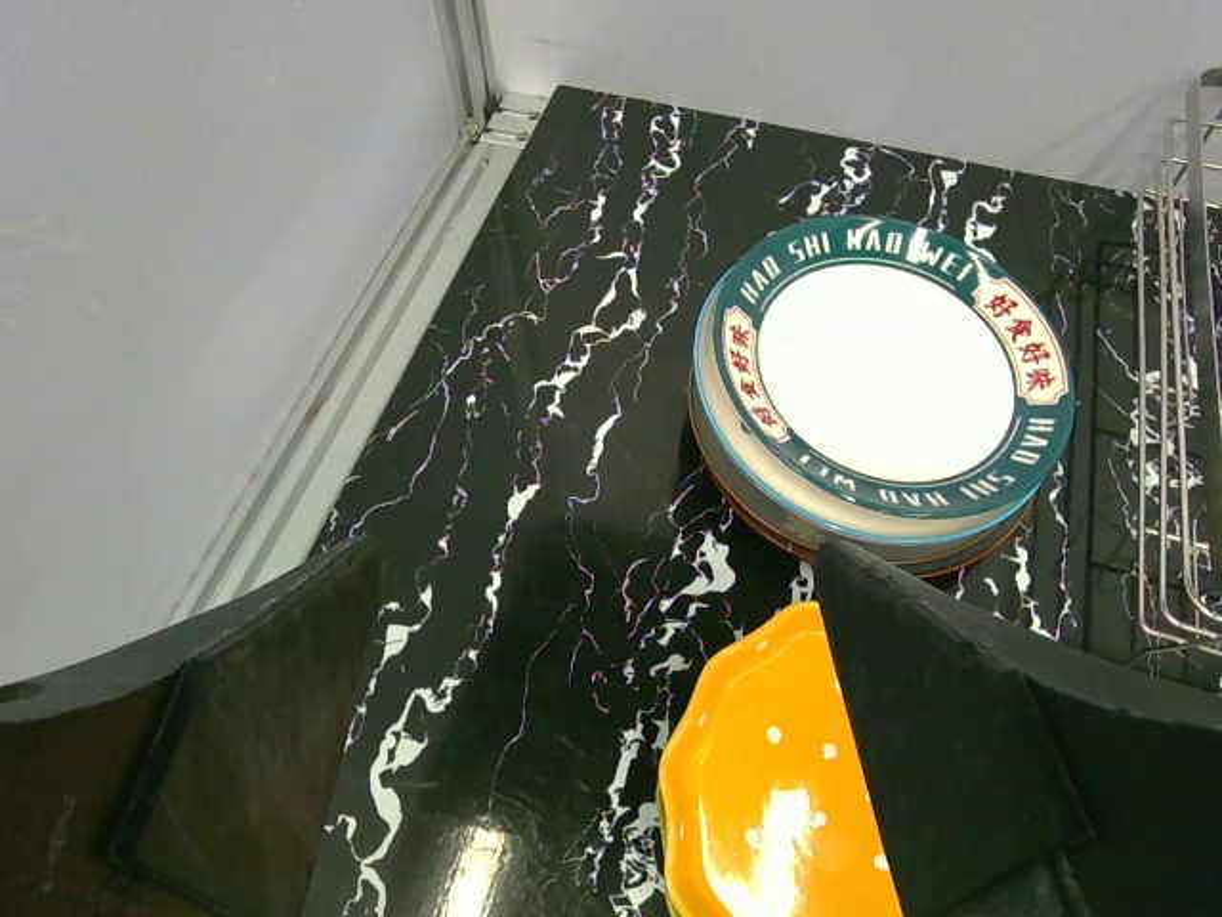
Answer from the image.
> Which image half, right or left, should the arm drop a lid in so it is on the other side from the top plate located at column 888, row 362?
Left
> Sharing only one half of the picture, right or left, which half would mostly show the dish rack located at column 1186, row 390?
Right
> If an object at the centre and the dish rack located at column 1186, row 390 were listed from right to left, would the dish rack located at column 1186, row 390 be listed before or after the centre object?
Before
